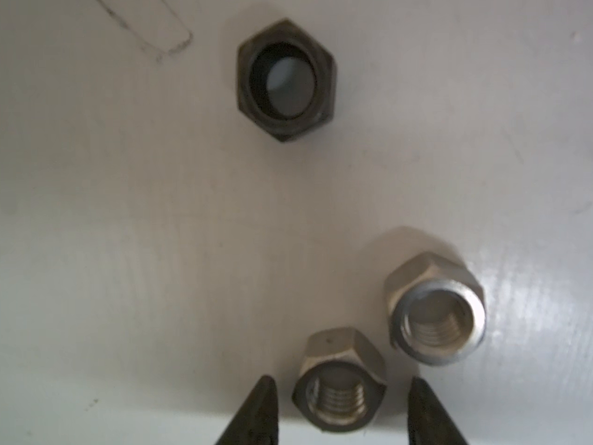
**Question:** Suppose the frame were flipped horizontally; would the grey-silver nut at (283, 63) then be rightward of the silver nut at (433, 314)?
**Answer:** yes

**Question:** If someone looked at this image through the back of the sheet, on which side of the silver nut at (433, 314) would they see the grey-silver nut at (283, 63), right or left?
**Answer:** right

**Question:** If the image were displayed upside down on a monitor, which of the grey-silver nut at (283, 63) or the silver nut at (433, 314) would a viewer see further up the screen?
**Answer:** the silver nut

**Question:** In top-left-origin pixel coordinates, would checking whether the y of the grey-silver nut at (283, 63) is below the y of the silver nut at (433, 314) numerically return true?
**Answer:** yes

